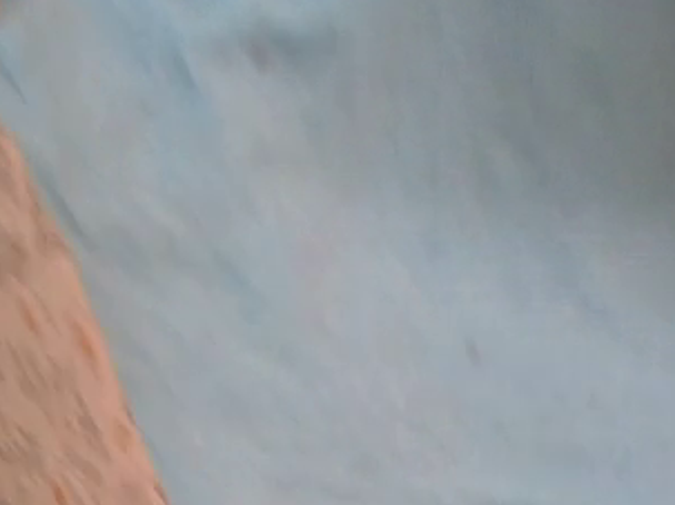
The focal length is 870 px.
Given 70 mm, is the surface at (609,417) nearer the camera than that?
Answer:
No
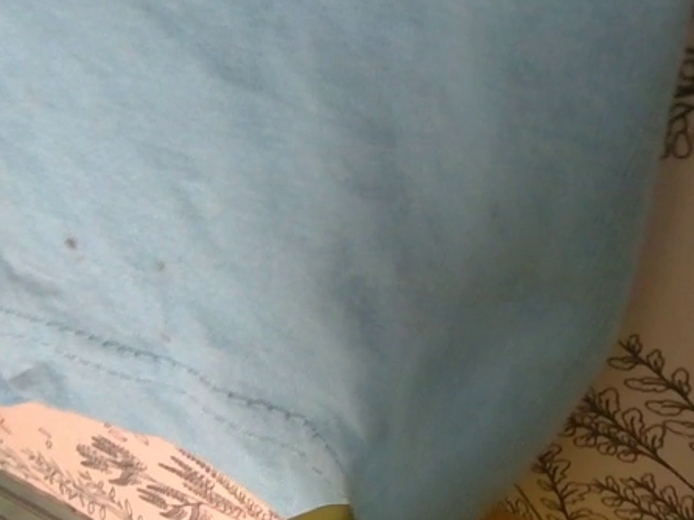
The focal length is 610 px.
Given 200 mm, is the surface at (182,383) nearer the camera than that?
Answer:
Yes
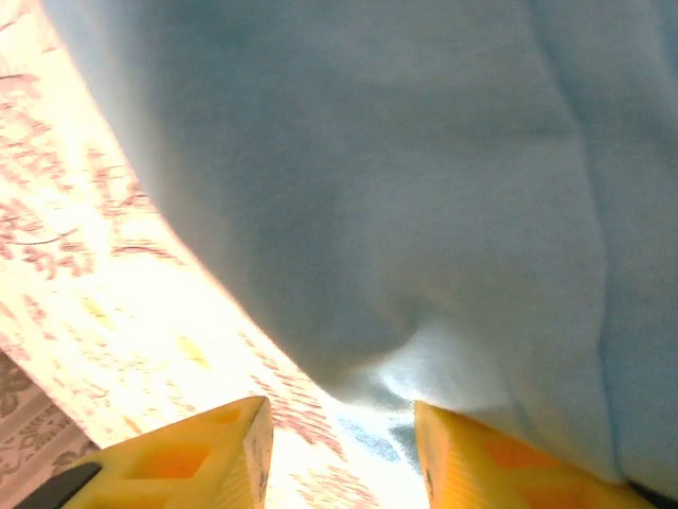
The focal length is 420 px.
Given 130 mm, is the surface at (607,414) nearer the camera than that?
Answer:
Yes
